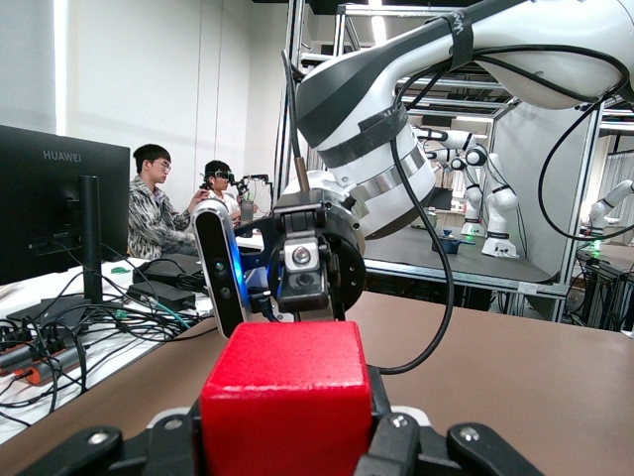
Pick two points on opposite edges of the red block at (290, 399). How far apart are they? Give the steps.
Real span ~ 4.8 cm
Edges: (200, 399), (370, 399)
Apparent span = 370 - 200 = 170 px
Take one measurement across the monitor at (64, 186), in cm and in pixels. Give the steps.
Real span ~ 31.4 cm
Edges: (64, 137), (64, 270)
Apparent span = 270 - 137 = 133 px
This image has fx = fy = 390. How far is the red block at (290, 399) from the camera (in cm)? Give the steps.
Depth = focal length * real span / apparent span = 390 * 4.8 / 170 = 11.0 cm
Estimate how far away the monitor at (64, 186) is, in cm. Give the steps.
Depth = focal length * real span / apparent span = 390 * 31.4 / 133 = 92.1 cm
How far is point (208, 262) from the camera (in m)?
0.33
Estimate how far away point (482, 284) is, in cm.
182.8
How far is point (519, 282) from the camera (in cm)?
178.9
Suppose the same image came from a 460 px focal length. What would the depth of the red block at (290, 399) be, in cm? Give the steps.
Depth = focal length * real span / apparent span = 460 * 4.8 / 170 = 13.0 cm
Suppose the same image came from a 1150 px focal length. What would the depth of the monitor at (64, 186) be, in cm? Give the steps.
Depth = focal length * real span / apparent span = 1150 * 31.4 / 133 = 271.5 cm
